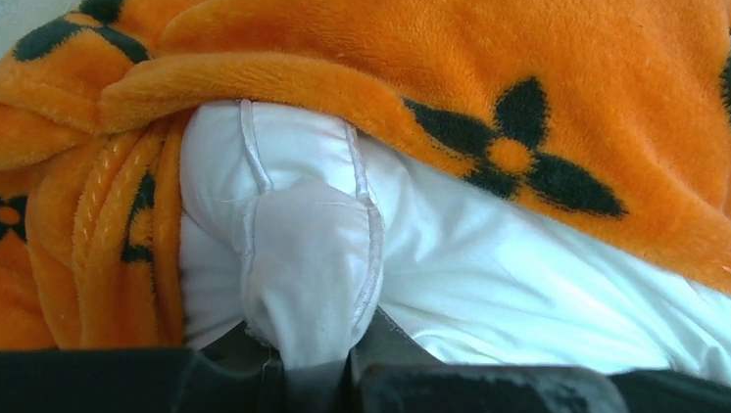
Is the pillowcase seen at (371, 52) more distant from the camera than 300 mm? (Y/N) -> N.
From where this photo was taken, how far away is point (411, 18)? (Unit: mm) -> Roughly 122 mm.
distance camera the pillow seen at (479, 277)
(Unit: mm) -> Roughly 132 mm.
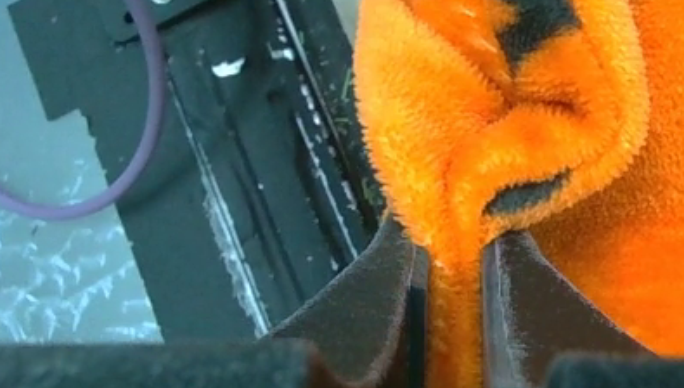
Is point (200, 73) more distant from the camera than 820 mm? (Y/N) -> N.
From where this photo was taken, how far away is point (584, 303)? (Unit: mm) -> Roughly 88 mm.
distance camera point (11, 222)
(Unit: mm) -> Roughly 400 mm.
